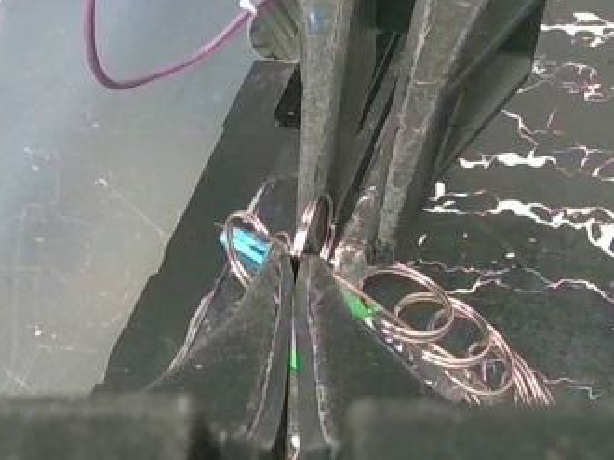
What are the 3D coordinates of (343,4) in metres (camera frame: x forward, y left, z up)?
(0.150, -0.008, 0.047)

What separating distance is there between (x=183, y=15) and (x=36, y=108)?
161 millimetres

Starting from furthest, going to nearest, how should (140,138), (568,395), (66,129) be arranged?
(66,129), (140,138), (568,395)

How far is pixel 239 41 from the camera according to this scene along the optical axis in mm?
597

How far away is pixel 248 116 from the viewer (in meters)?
0.552

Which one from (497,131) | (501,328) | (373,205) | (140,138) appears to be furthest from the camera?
(140,138)

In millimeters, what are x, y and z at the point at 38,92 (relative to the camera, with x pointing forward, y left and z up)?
(674, 252, 129)

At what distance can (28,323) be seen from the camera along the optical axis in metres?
0.544

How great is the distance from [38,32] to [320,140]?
25.85 inches

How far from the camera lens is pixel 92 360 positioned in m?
0.505

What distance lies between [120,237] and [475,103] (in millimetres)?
408

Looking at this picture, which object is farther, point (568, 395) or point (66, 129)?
point (66, 129)

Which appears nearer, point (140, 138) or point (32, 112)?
point (140, 138)

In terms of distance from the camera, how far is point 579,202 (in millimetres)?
420

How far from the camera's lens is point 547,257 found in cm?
41.3

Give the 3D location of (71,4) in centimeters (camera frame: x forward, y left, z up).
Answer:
(72.1, 23.8, 22.7)

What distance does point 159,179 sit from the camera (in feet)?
1.835

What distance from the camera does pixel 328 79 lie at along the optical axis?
0.151m

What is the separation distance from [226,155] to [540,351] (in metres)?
0.267

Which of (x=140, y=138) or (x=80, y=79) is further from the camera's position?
(x=80, y=79)

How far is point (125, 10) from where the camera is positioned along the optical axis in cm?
68.1

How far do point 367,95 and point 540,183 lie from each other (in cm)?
30.9

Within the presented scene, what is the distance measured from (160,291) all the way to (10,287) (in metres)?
0.143
